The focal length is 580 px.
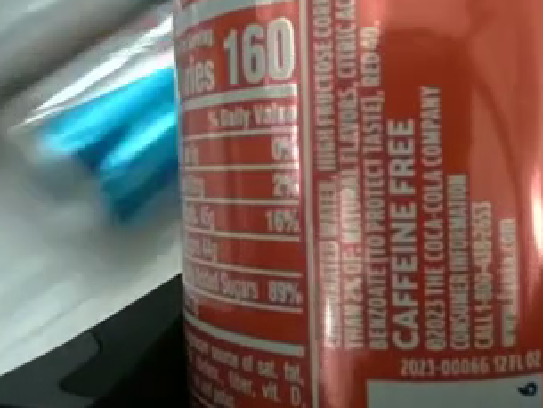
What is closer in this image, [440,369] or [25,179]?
[440,369]

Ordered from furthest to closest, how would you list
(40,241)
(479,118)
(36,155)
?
(40,241) → (36,155) → (479,118)

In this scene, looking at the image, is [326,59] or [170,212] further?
[170,212]

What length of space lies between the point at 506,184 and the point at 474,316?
0.047 feet

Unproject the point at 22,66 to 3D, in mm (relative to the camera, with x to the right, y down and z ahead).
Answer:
(-79, -44, 191)

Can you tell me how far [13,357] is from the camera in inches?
7.67

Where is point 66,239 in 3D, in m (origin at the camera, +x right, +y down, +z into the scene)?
(-0.072, 0.012, 0.215)

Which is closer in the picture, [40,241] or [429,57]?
[429,57]

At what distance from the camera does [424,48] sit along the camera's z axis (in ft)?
0.194

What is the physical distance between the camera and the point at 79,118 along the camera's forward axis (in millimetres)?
180

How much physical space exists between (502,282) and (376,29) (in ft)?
0.098

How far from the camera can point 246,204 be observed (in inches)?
2.66

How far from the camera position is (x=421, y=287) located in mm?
59

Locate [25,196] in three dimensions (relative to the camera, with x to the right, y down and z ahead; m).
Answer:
(-0.088, -0.003, 0.219)

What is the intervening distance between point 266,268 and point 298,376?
1.2cm

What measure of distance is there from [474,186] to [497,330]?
0.050 feet

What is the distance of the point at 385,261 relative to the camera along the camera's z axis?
60mm

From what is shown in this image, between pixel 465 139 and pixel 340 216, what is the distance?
0.051 ft

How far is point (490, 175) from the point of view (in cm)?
5.9

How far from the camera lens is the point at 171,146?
18.5cm

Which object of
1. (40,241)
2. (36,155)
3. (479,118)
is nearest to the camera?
(479,118)

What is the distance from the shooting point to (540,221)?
0.059m
